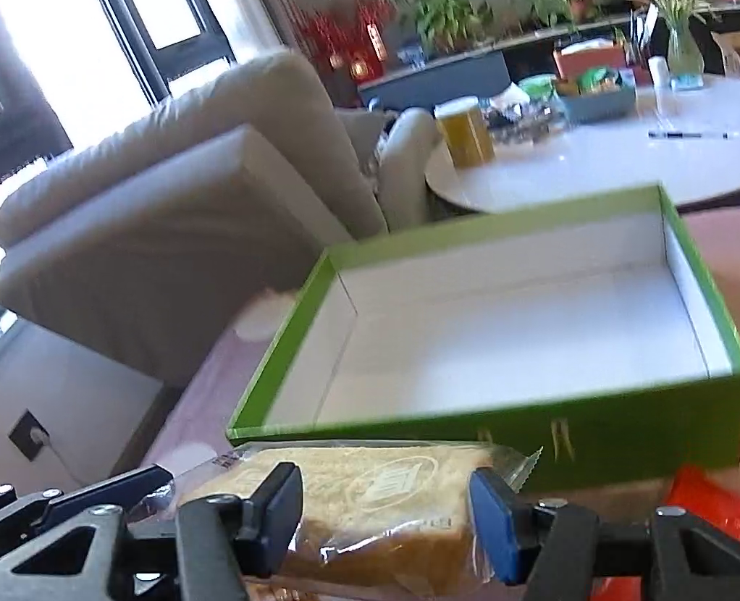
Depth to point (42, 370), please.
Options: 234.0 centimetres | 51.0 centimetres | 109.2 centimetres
109.2 centimetres
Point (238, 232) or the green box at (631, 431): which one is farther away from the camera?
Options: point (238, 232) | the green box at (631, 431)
point (238, 232)
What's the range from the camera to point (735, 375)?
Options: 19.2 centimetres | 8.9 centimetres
19.2 centimetres
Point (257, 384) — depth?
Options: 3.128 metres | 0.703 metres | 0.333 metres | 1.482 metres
0.333 metres
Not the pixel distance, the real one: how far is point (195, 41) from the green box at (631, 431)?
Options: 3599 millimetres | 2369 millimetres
2369 millimetres
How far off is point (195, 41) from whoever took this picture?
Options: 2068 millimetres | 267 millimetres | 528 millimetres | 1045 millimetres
2068 millimetres
